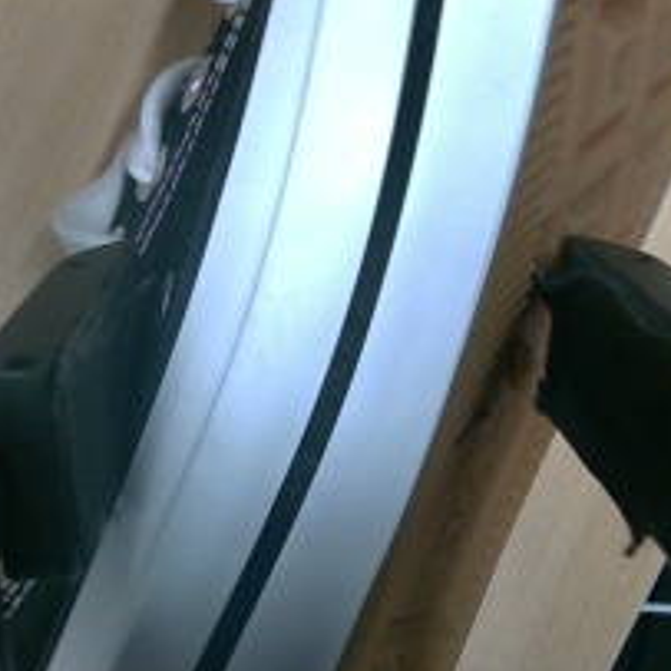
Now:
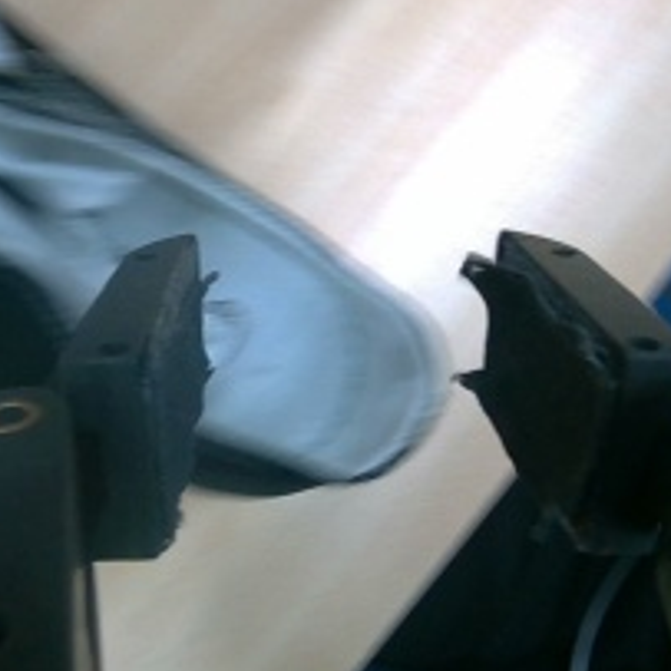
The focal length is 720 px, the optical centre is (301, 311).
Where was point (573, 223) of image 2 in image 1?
hidden
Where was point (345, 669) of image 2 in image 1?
out of view
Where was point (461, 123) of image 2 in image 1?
hidden
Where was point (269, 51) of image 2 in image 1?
hidden
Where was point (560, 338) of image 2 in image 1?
on the gripper
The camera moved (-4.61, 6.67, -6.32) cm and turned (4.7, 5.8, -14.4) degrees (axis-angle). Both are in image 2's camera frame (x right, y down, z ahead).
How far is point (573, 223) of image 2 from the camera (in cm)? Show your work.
Match in image 1: hidden, so can't triangulate
Estimated depth ≈ 21.8 cm
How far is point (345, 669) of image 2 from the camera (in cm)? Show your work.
Match in image 1: out of view, so can't triangulate
Estimated depth ≈ 21.0 cm
